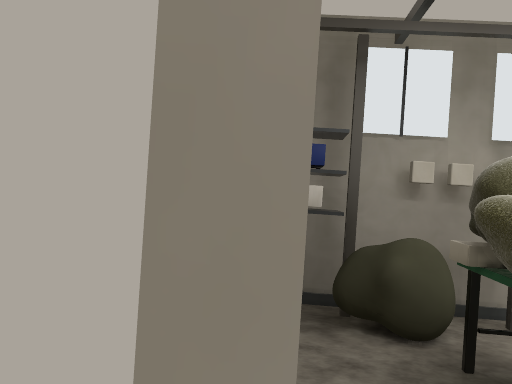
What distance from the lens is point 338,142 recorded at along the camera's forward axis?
520.9 cm

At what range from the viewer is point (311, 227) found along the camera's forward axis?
17.146ft

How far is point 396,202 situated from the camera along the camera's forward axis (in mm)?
5164

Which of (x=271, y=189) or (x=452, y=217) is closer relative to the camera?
(x=271, y=189)

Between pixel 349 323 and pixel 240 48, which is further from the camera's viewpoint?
pixel 349 323

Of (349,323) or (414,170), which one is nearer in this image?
(349,323)

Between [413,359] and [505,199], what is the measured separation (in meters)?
1.617

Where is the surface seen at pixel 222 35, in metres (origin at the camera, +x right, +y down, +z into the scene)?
(-0.016, -0.077, 0.238)

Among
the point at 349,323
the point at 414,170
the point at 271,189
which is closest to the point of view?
the point at 271,189

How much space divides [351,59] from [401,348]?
2.982m

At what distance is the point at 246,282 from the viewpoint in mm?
237

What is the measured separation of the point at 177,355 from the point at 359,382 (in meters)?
3.117

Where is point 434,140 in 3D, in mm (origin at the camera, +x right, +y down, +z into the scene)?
(1883, -543, 5139)

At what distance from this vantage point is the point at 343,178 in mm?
5204

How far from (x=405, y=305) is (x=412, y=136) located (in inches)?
78.54

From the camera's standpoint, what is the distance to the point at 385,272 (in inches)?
156.44

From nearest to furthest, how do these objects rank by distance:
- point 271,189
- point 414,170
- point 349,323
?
1. point 271,189
2. point 349,323
3. point 414,170

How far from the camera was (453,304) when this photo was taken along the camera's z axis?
399.0 centimetres

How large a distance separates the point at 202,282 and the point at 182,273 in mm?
11

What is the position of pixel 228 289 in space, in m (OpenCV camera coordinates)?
(-0.013, 0.048, 0.238)

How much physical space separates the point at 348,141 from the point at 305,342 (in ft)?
7.496

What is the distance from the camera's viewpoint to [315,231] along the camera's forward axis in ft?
17.135

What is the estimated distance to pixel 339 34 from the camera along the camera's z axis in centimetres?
521.3
